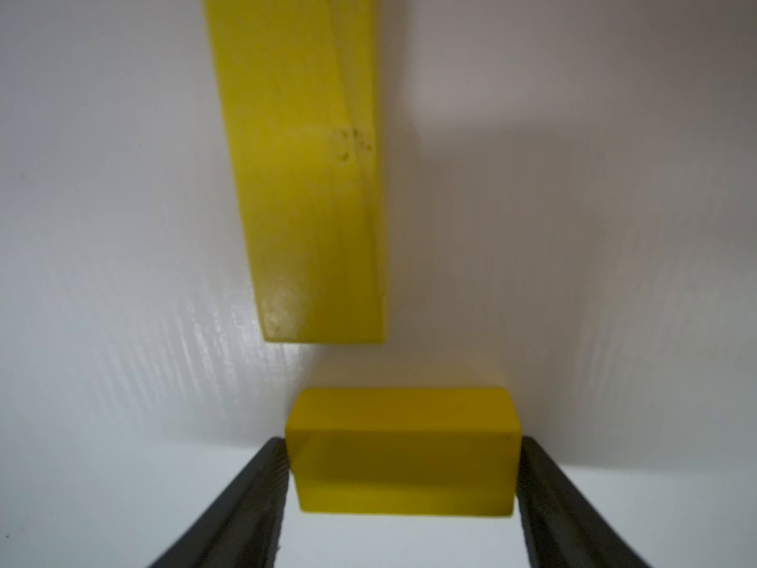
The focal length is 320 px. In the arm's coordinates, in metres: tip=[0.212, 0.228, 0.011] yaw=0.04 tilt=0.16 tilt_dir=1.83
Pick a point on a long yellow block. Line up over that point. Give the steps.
Long yellow block: at (306, 172)
Where the gripper would land: (395, 463)
Gap right in the picture ~ -0.019 m
Gap up in the picture ~ 0.077 m
Picture right, in the arm's axes = (cos(yaw), sin(yaw)) = (cos(0.04), sin(0.04)) = (0.999, 0.040)
Picture up, in the arm's axes = (-sin(yaw), cos(yaw)) = (-0.040, 0.999)
Move = gap right * picture right + gap up * picture up = -0.019 * (0.999, 0.040) + 0.077 * (-0.040, 0.999) = (-0.022, 0.076) m
Goal = tip + move = (0.212, 0.228) + (-0.022, 0.076) = (0.190, 0.304) m
Distance to move = sqrt((-0.022)**2 + 0.076**2) = 0.079 m
Already lined up (within 0.02 m)? 0.079 >= 0.02, so no
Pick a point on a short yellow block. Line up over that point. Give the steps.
Short yellow block: at (402, 472)
Where the gripper would land: (395, 463)
Gap right in the picture ~ 0.002 m
Gap up in the picture ~ 0.007 m (measured parallel to the ground, though from here the point appears below the landing spot)
Picture right, in the arm's axes = (cos(yaw), sin(yaw)) = (cos(0.04), sin(0.04)) = (0.999, 0.040)
Picture up, in the arm's axes = (-sin(yaw), cos(yaw)) = (-0.040, 0.999)
Move = gap right * picture right + gap up * picture up = 0.002 * (0.999, 0.040) + 0.007 * (-0.040, 0.999) = (0.002, 0.007) m
Goal = tip + move = (0.212, 0.228) + (0.002, 0.007) = (0.214, 0.235) m
Distance to move = sqrt(0.002**2 + 0.007**2) = 0.007 m
Already lined up (within 0.02 m)? 0.007 < 0.02, so yes
